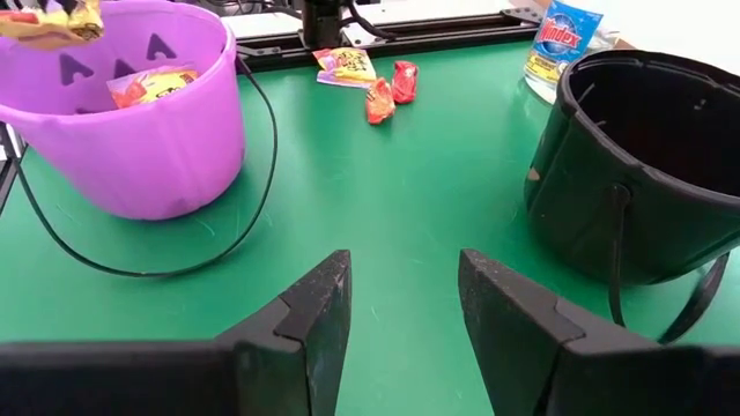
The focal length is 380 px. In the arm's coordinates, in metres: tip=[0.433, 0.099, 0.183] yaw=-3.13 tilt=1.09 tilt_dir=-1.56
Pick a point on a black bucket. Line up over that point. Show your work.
Black bucket: pixel (634, 173)
Spot straight below the gripper: below the picture
Offset right in the picture ≈ 0.149 m
Offset up in the picture ≈ 0.107 m
Picture right, in the arm's axes = (cos(yaw), sin(yaw)) = (cos(-3.13), sin(-3.13)) = (-1.000, -0.012)
Picture up, in the arm's axes = (-sin(yaw), cos(yaw)) = (0.012, -1.000)
Move = offset right * picture right + offset up * picture up = 0.149 * (-1.000, -0.012) + 0.107 * (0.012, -1.000) = (-0.148, -0.109) m
Goal = tip + move = (0.433, 0.099) + (-0.148, -0.109) = (0.285, -0.010) m
Distance to move = sqrt((-0.148)^2 + (-0.109)^2) = 0.184 m
Already lined up (within 0.02 m)? 0.184 >= 0.02, so no
